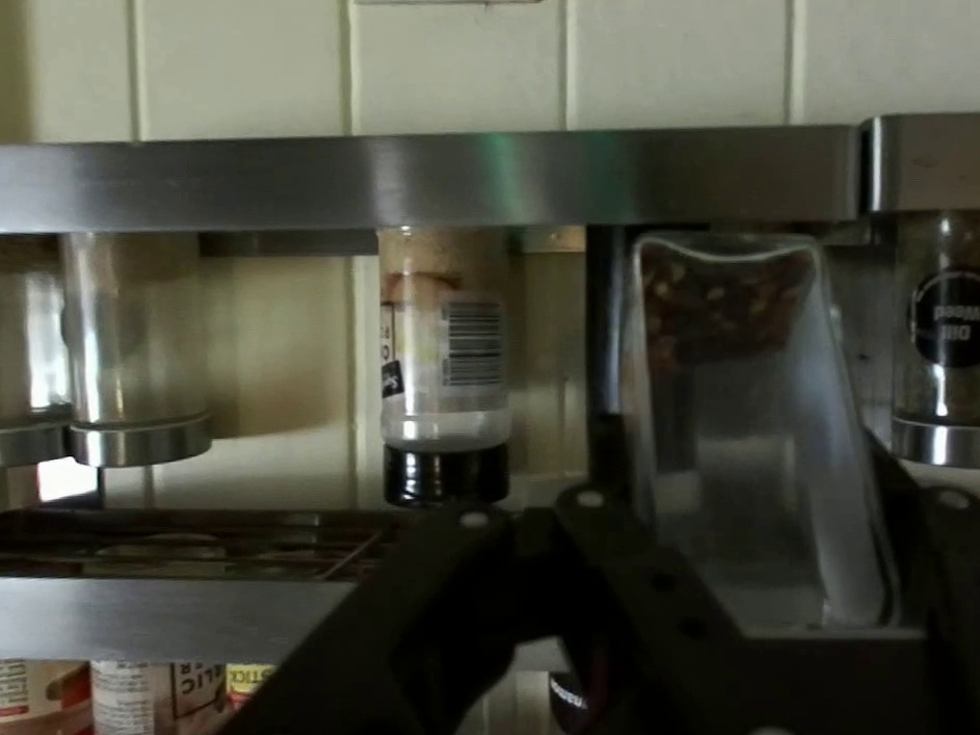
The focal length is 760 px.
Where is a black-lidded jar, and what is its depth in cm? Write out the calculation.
Pixel: (444, 386)
Edge pixels: (380, 368), (506, 365)
Size in pixels = √((506 − 380)² + (368 − 365)²) = 126 px
Real size ≈ 4.0 cm
Distance from the camera = focal length × real size ÷ size in pixels = 760 × 4.0 ÷ 126 = 24.1 cm
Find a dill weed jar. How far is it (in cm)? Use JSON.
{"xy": [963, 313], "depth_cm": 24.1}
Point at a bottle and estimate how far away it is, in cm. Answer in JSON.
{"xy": [756, 437], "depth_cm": 15.2}
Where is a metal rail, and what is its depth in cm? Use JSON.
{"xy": [574, 177], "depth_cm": 20.5}
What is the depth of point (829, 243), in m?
0.285
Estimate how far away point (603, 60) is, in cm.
28.5
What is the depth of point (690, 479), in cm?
14.9
